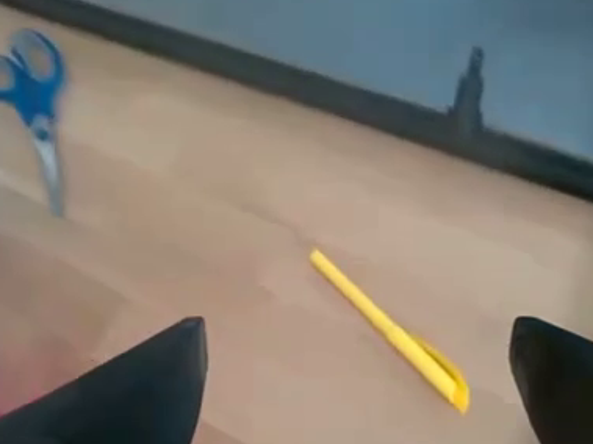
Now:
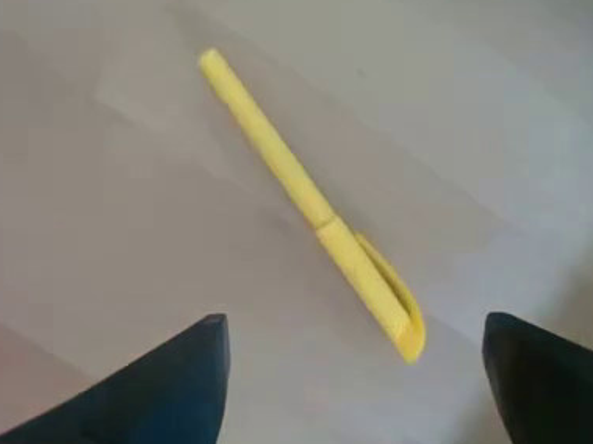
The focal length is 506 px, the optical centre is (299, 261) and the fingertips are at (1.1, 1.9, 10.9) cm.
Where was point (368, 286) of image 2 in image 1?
[425, 366]
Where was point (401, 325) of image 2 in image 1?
[451, 388]
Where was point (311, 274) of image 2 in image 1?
[386, 365]
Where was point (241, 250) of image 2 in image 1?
[342, 356]
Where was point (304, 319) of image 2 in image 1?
[387, 396]
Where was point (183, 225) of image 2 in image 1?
[307, 346]
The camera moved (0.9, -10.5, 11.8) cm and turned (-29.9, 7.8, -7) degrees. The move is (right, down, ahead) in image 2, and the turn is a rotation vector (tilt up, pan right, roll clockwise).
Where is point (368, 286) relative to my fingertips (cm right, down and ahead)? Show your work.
In image 1: (425, 366)
Lens distortion: small
With the camera's turn undone = (425, 366) rotated by (29.9, -7.8, 7) degrees = (357, 107)
Disparity in y = 107 - 286 = -179 px
Pixels from centre = 107 - 261 = -154 px
Depth = (focal length * move down - pixels from centre * move ahead) / disparity = (506 * (-10.5) - (-154) * 11.8) / (-179) = (-5313 - (-1817.2)) / (-179) = -3495.8 / (-179) = 19.5 cm
Right of the camera = (x - centre x) * depth / focal length = (368 - 299) * 19.5 / 506 = 2.7 cm
Down from the camera = (y - centre y) * depth / focal length = (286 - 261) * 19.5 / 506 = 1.0 cm
Offset = (right, down, depth) - fingertips = (2.7, 1.0, 19.5) - (1.1, 1.9, 10.9) = (1.6, -0.9, 8.6) cm
Is that point where the fingertips would close? no
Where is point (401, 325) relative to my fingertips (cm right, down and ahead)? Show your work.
In image 1: (451, 388)
Lens distortion: small
With the camera's turn undone = (451, 388) rotated by (29.9, -7.8, 7) degrees = (377, 131)
Disparity in y = 131 - 325 = -194 px
Pixels from centre = 131 - 261 = -130 px
Depth = (focal length * move down - pixels from centre * move ahead) / disparity = (506 * (-10.5) - (-130) * 11.8) / (-194) = (-5313 - (-1534)) / (-194) = -3779 / (-194) = 19.5 cm
Right of the camera = (x - centre x) * depth / focal length = (401 - 299) * 19.5 / 506 = 3.9 cm
Down from the camera = (y - centre y) * depth / focal length = (325 - 261) * 19.5 / 506 = 2.5 cm
Offset = (right, down, depth) - fingertips = (3.9, 2.5, 19.5) - (1.1, 1.9, 10.9) = (2.8, 0.6, 8.6) cm
Is that point where the fingertips would close? no
